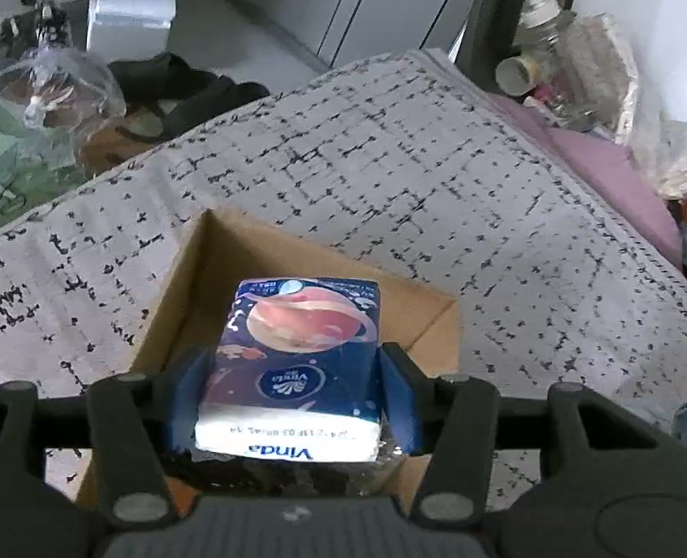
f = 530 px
> Give me the range from the camera to the spot at x=132, y=11. Answer in a sentence.
The spot at x=132, y=11 has a depth from the camera of 100.6 centimeters.
> Tell me how far into the scene the point at x=503, y=125 sits, measured from the camera. Answer in a sentence.
The z-distance from the camera to the point at x=503, y=125 is 59.4 centimeters.
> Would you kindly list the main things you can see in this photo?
I can see a Vinda pack held by a black gripper, an open box, a patterned cloth, dark shoes, clear plastic bags and some pink fabric.
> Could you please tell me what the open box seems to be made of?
Brown cardboard.
> Is the grey patterned bedspread at x=371, y=155 nearer to the camera than the blue Vinda tissue pack at x=297, y=366, or the other way round? Answer in a sentence.
Looking at the blue Vinda tissue pack at x=297, y=366 and the grey patterned bedspread at x=371, y=155, what sits nearer the lens is the blue Vinda tissue pack.
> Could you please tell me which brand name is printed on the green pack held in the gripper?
The pack in the gripper is actually mostly blue and white rather than green, and the brand name on it is Vinda.
